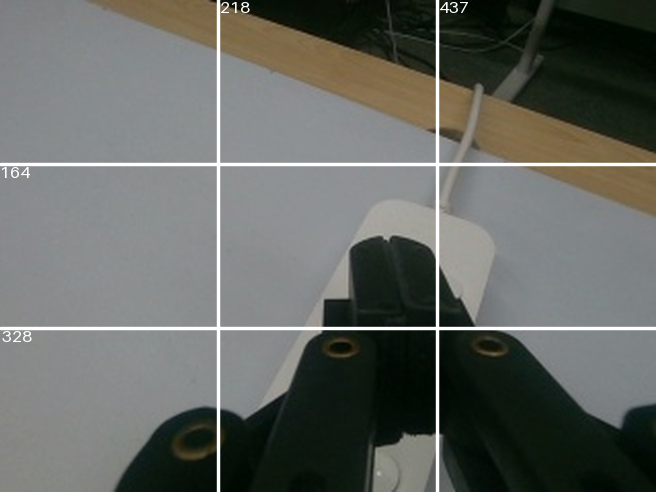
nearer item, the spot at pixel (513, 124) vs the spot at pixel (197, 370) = the spot at pixel (197, 370)
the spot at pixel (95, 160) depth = 30 centimeters
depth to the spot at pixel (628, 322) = 23 centimeters
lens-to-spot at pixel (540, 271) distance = 24 centimeters
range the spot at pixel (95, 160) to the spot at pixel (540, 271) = 29 centimeters
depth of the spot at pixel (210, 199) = 28 centimeters
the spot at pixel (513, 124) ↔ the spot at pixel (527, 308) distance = 18 centimeters
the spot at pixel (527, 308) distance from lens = 23 centimeters
